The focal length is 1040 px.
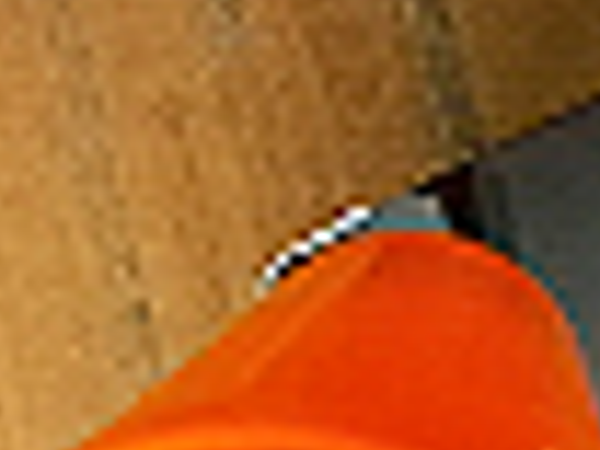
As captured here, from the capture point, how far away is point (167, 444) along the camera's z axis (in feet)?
0.415

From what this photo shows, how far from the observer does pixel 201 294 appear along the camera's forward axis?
4.681 feet

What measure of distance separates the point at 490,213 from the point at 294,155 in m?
0.538

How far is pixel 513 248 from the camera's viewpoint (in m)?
0.747

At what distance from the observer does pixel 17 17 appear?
1654 millimetres

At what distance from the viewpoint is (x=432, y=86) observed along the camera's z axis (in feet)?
3.635

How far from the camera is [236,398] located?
13.6 cm

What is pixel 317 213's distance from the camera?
49.29 inches

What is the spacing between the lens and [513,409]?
139 mm

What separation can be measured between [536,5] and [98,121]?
2.468 ft

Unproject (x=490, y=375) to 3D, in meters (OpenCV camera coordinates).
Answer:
(0.027, 0.021, 0.147)

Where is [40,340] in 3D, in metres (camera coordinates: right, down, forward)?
(-0.398, 0.178, 1.721)

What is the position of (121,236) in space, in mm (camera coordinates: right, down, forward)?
(-248, 14, 1539)

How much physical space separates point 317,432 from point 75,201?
1522mm

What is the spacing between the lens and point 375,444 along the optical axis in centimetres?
12.0
